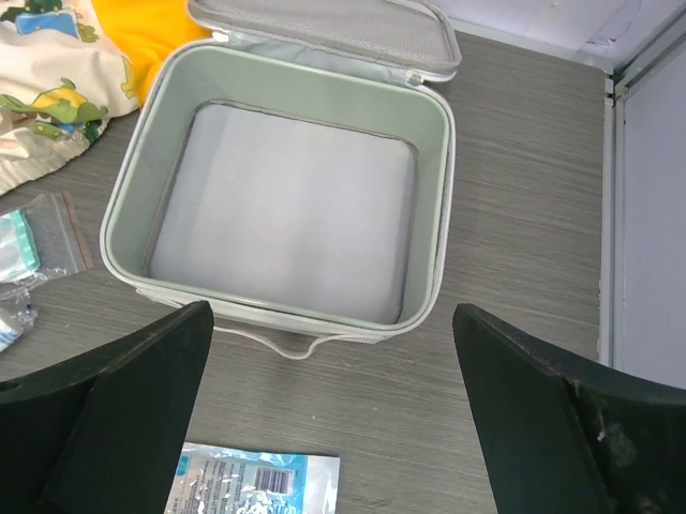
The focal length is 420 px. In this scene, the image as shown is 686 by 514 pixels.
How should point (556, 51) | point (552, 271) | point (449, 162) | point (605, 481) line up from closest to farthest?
point (605, 481) → point (449, 162) → point (552, 271) → point (556, 51)

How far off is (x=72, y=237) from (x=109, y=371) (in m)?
0.35

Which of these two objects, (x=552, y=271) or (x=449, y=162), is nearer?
(x=449, y=162)

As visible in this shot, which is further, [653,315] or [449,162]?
[653,315]

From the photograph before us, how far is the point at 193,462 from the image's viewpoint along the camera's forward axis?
333mm

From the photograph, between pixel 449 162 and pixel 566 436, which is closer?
pixel 566 436

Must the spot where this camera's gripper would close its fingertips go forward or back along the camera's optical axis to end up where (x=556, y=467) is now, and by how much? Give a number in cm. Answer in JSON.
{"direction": "back", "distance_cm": 6.8}

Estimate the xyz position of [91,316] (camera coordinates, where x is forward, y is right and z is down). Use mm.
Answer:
(365, -215, 48)

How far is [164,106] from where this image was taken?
1.166ft

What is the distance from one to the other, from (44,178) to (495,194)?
448 millimetres

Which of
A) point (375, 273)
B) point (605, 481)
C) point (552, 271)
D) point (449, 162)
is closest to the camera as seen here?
point (605, 481)

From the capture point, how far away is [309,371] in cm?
37.0

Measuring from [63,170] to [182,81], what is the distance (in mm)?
148

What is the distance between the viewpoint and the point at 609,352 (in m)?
0.42

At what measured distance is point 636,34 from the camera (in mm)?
495

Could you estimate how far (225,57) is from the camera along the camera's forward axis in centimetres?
36.7

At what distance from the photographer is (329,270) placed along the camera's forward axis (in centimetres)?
39.3

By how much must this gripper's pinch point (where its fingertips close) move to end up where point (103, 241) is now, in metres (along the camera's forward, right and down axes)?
(0.152, -0.166, -0.033)

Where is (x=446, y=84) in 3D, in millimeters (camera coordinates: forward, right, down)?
(476, 124, -202)

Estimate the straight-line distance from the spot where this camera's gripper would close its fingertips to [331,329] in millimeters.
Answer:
167

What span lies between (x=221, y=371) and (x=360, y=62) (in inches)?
11.62

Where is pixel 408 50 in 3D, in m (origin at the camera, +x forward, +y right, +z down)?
(0.376, 0.064, -0.190)

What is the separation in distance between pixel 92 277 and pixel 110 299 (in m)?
0.03

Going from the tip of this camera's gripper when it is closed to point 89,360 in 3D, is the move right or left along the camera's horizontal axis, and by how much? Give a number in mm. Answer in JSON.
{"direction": "left", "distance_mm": 52}

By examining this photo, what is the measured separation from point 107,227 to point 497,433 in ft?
0.97

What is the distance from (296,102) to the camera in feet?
1.35

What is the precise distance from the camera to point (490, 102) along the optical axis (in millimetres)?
476
